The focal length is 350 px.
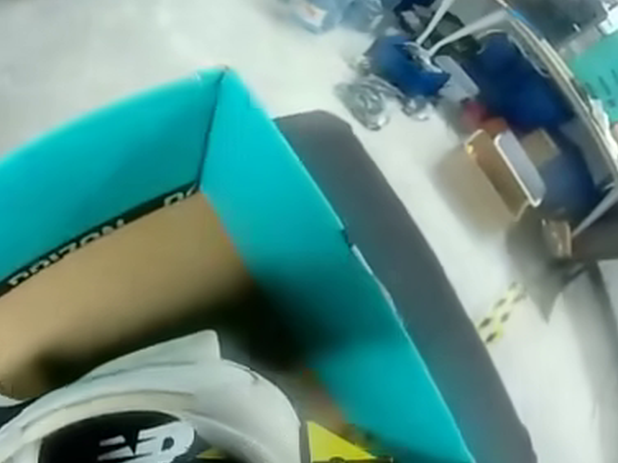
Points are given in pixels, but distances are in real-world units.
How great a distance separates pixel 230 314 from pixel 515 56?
2159 mm

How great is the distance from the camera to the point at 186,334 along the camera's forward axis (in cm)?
26.8

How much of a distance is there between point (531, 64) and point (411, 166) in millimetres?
1060

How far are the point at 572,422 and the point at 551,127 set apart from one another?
73.21 inches

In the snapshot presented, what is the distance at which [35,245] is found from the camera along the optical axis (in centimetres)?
20.0

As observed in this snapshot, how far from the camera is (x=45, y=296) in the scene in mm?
229

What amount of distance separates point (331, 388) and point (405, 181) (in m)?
1.360

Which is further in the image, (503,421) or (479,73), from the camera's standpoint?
(479,73)

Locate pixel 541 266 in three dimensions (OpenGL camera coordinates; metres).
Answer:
(1.409, -0.145, -1.758)

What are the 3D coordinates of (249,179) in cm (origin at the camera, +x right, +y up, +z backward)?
(-4.0, 3.6, -23.4)

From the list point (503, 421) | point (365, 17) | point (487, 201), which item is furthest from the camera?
point (365, 17)

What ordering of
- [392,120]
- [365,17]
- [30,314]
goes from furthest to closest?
1. [365,17]
2. [392,120]
3. [30,314]

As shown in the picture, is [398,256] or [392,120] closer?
[398,256]

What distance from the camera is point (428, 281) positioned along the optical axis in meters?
0.387

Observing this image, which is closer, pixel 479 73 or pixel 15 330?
pixel 15 330

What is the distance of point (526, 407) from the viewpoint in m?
1.382

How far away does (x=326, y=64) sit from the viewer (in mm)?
1650

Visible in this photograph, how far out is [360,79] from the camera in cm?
167.9

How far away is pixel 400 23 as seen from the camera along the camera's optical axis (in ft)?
6.628

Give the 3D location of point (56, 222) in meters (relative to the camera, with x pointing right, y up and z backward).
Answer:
(-0.179, 0.015, -0.202)

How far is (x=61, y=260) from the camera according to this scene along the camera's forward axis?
245 millimetres

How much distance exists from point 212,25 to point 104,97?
69.2 centimetres

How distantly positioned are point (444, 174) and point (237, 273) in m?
1.573
